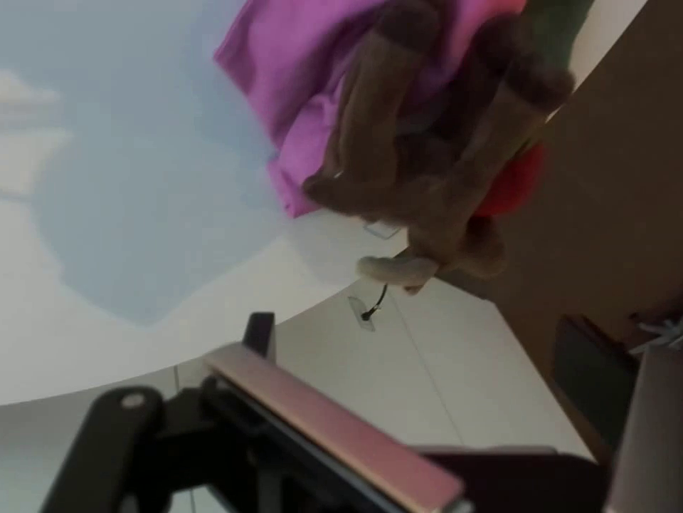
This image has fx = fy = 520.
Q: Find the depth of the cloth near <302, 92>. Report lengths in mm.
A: 314
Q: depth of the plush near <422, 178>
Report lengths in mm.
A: 303
